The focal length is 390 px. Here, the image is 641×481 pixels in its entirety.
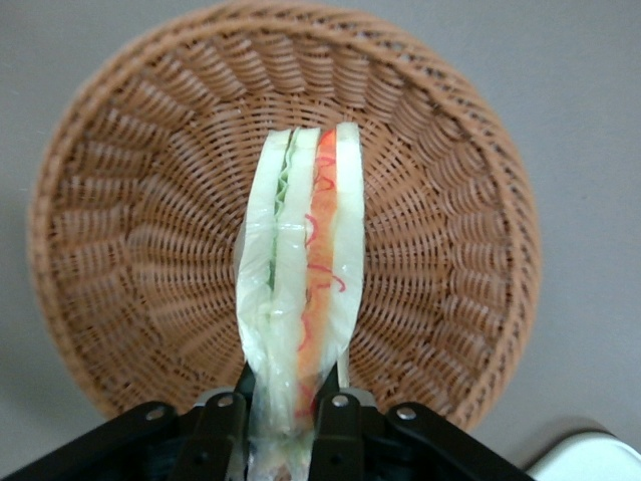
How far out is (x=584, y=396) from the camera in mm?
279

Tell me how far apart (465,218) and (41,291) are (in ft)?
0.846

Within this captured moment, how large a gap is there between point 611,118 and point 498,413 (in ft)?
0.709

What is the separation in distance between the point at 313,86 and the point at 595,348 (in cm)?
26.4

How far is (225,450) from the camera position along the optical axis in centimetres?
8.9

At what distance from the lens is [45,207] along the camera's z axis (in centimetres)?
22.2

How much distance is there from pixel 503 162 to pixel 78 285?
0.259m

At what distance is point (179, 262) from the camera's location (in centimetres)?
26.5

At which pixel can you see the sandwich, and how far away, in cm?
(302,271), 14.4 cm

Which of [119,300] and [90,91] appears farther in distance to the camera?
[119,300]

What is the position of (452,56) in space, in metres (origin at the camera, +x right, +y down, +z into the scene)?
(0.083, -0.114, 0.242)

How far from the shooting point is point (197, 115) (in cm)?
24.4

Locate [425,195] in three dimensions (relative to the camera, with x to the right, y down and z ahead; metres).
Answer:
(0.067, -0.029, 0.246)

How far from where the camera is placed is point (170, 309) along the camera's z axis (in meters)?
0.273

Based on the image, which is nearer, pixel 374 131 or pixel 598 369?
pixel 374 131

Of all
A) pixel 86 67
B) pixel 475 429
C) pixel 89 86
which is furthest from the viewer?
pixel 475 429

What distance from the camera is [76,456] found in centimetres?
9.3

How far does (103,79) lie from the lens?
20.4 cm
